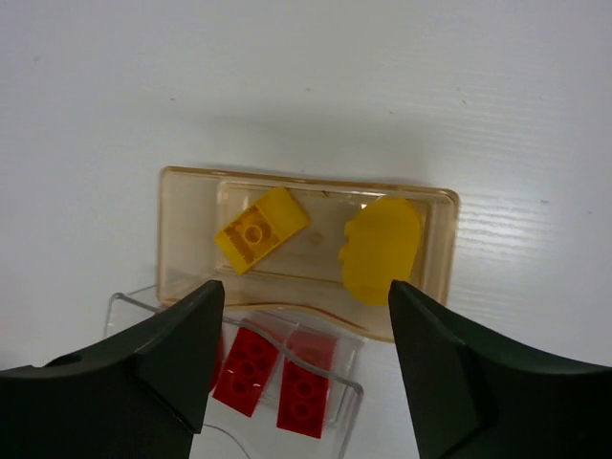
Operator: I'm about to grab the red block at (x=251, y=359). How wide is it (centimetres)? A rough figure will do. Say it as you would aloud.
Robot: three centimetres
